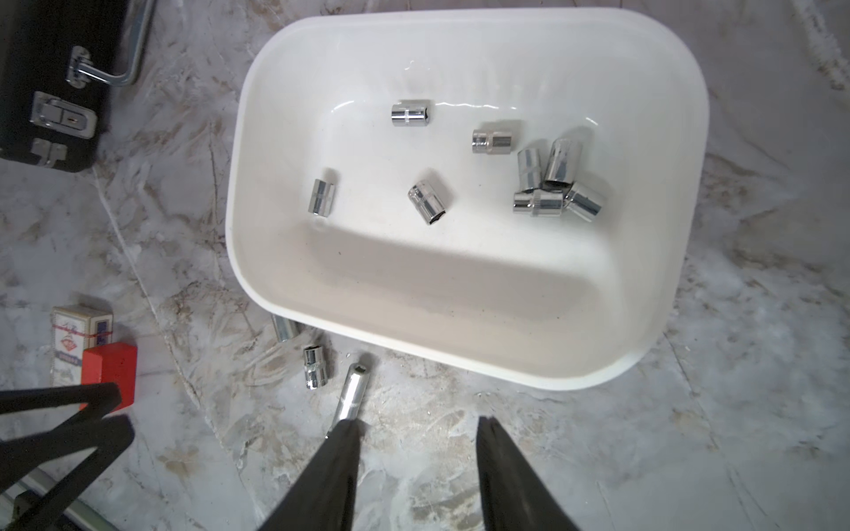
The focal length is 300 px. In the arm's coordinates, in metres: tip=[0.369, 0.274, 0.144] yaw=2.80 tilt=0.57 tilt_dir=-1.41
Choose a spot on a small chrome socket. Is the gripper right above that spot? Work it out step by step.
Small chrome socket: pixel (426, 202)
Going straight down, the gripper lands at: (455, 373)
Gap right in the picture ≈ -0.029 m
Gap up in the picture ≈ 0.094 m
Picture right, in the arm's axes = (cos(yaw), sin(yaw)) = (cos(2.80), sin(2.80)) = (-0.942, 0.335)
Picture up, in the arm's axes = (-sin(yaw), cos(yaw)) = (-0.335, -0.942)
Move = gap right · picture right + gap up · picture up = -0.029 · (-0.942, 0.335) + 0.094 · (-0.335, -0.942) = (-0.004, -0.098) m
Goal = tip + move = (0.369, 0.274) + (-0.004, -0.098) = (0.365, 0.176) m
Distance to move = √((-0.004)² + (-0.098)²) = 0.098 m
Lined up (within 0.02 m)? 0.098 ≥ 0.02, so no
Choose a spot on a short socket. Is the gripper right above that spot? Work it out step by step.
Short socket: pixel (494, 142)
Going straight down, the gripper lands at: (455, 373)
Gap right in the picture ≈ 0.017 m
Gap up in the picture ≈ 0.131 m
Picture right, in the arm's axes = (cos(yaw), sin(yaw)) = (cos(2.80), sin(2.80)) = (-0.942, 0.335)
Picture up, in the arm's axes = (-sin(yaw), cos(yaw)) = (-0.335, -0.942)
Move = gap right · picture right + gap up · picture up = 0.017 · (-0.942, 0.335) + 0.131 · (-0.335, -0.942) = (-0.060, -0.118) m
Goal = tip + move = (0.369, 0.274) + (-0.060, -0.118) = (0.309, 0.156) m
Distance to move = √((-0.060)² + (-0.118)²) = 0.132 m
Lined up (within 0.02 m)? 0.132 ≥ 0.02, so no
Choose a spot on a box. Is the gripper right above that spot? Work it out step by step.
Box: pixel (110, 360)
Going straight down, the gripper lands at: (455, 373)
Gap right in the picture ≈ -0.349 m
Gap up in the picture ≈ -0.034 m (measured parallel to the ground, though from here the point appears above the landing spot)
Picture right, in the arm's axes = (cos(yaw), sin(yaw)) = (cos(2.80), sin(2.80)) = (-0.942, 0.335)
Picture up, in the arm's axes = (-sin(yaw), cos(yaw)) = (-0.335, -0.942)
Move = gap right · picture right + gap up · picture up = -0.349 · (-0.942, 0.335) + (-0.034) · (-0.335, -0.942) = (0.340, -0.085) m
Goal = tip + move = (0.369, 0.274) + (0.340, -0.085) = (0.709, 0.189) m
Distance to move = √(0.340² + (-0.085)²) = 0.350 m
Lined up (within 0.02 m)? 0.350 ≥ 0.02, so no
